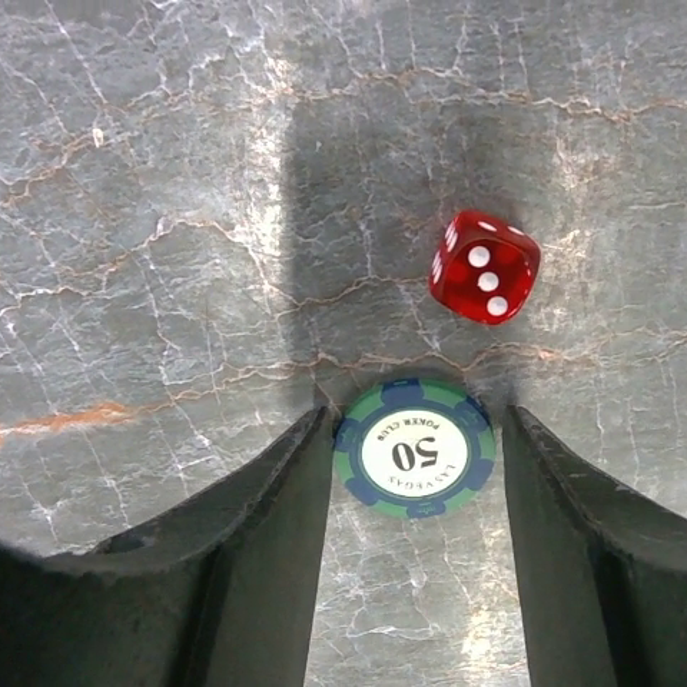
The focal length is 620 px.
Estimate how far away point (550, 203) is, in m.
0.129
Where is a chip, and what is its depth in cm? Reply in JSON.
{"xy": [414, 451], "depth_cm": 15.2}
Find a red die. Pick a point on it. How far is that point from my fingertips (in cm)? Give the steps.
Where the fingertips would meet: pixel (418, 422), depth: about 14.9 cm
Red die: pixel (485, 261), depth: about 11.6 cm
Forward = object depth - fingertip depth = 11.6 - 14.9 = -3.3 cm
Right of the fingertips: about 1.3 cm
Down from the fingertips: about -3.4 cm
Straight-line distance = sqrt(forward^2 + right^2 + down^2) = sqrt((-3.3)^2 + 1.3^2 + (-3.4)^2) = 4.9 cm
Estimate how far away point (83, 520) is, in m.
0.162
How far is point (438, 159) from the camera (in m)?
0.125
